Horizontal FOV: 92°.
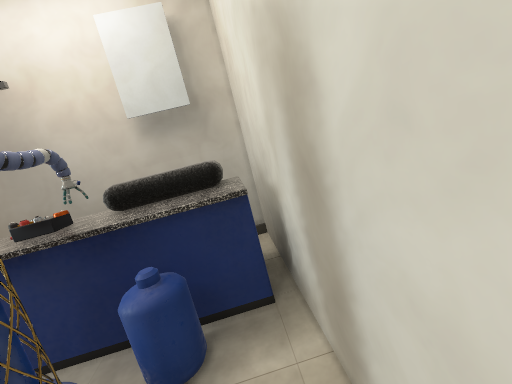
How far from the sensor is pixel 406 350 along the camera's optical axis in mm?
552

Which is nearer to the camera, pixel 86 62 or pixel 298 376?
pixel 298 376

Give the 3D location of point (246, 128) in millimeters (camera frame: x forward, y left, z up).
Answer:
(2436, 94, 629)

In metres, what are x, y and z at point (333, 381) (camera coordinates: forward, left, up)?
(1.109, -0.349, -0.854)

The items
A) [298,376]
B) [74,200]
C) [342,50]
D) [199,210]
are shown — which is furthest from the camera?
[74,200]

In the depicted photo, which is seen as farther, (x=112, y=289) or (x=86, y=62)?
(x=86, y=62)

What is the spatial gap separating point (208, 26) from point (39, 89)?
1.954 meters

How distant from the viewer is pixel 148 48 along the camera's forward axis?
2620 millimetres

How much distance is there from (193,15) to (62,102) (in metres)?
1.730

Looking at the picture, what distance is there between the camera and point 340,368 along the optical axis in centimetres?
116.0

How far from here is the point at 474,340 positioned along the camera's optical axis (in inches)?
14.06

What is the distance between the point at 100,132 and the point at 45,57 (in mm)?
907

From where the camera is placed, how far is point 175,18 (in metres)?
2.712

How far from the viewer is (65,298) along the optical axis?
61.36 inches

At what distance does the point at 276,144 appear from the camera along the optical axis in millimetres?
1299

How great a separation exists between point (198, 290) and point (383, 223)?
1457 mm

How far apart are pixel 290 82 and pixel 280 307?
144.4cm

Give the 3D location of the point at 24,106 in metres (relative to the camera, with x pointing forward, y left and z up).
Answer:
(2.655, 2.499, 0.923)

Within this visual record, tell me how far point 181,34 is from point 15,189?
2.549 m

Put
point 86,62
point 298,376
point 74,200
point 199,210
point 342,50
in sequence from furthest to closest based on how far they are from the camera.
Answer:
point 74,200
point 86,62
point 199,210
point 298,376
point 342,50

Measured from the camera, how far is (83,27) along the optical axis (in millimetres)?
2614

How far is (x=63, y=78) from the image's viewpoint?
266.2cm

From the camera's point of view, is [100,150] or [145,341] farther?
[100,150]
